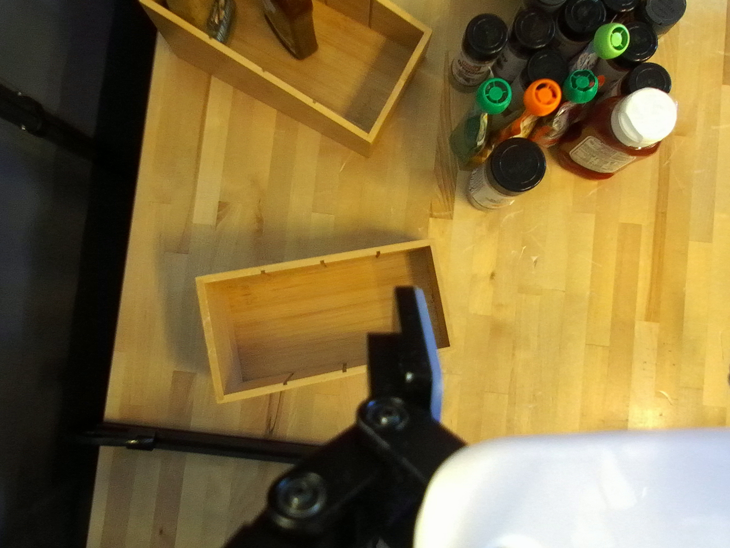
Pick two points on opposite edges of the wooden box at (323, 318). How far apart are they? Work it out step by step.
Physical size ≈ 26.2 cm
Edges: (205, 340), (440, 298)
Apparent size = sqrt((440 - 205)^2 + (340 - 298)^2) = 239 px
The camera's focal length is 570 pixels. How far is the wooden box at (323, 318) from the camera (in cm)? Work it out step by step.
Depth = focal length * physical size / apparent size = 570 * 26.2 / 239 = 62.5 cm
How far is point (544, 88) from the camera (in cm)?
53.8
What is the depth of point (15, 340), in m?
0.727
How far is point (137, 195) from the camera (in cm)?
69.1
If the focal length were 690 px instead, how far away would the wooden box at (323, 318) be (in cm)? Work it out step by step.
Depth = focal length * physical size / apparent size = 690 * 26.2 / 239 = 75.6 cm
